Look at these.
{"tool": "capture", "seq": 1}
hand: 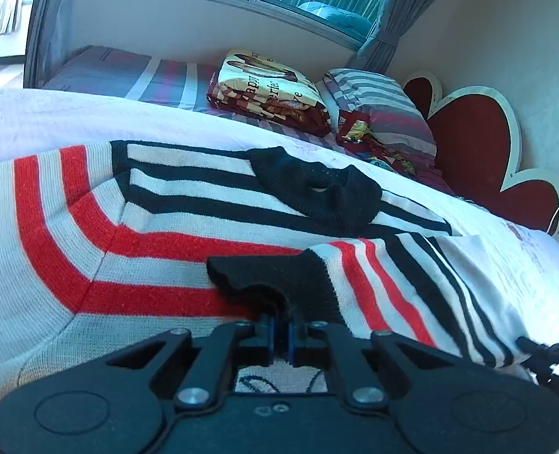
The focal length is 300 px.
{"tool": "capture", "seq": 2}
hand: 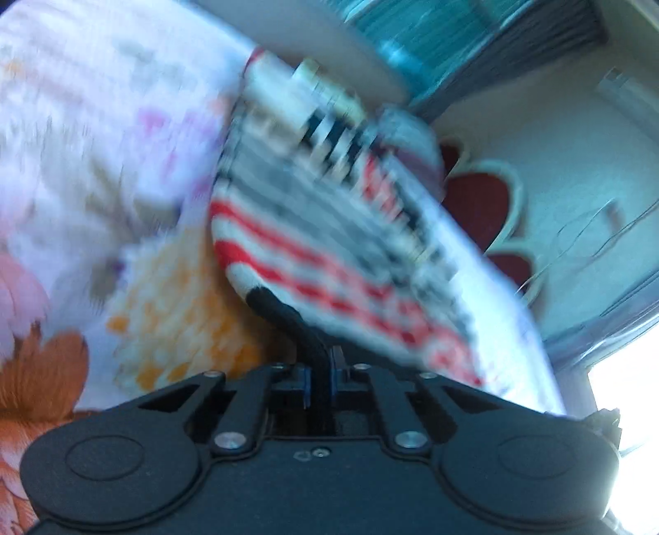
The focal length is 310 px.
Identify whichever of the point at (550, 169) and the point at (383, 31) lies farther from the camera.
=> The point at (383, 31).
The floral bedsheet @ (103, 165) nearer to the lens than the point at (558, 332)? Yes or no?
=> Yes.
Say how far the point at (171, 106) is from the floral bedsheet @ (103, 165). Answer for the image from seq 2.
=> Roughly 4.1 inches.
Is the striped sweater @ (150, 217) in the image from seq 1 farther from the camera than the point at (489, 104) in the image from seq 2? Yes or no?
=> No.
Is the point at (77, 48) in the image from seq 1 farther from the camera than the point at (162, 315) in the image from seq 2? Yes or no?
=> Yes.
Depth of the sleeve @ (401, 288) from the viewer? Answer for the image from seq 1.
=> Roughly 8.3 inches.
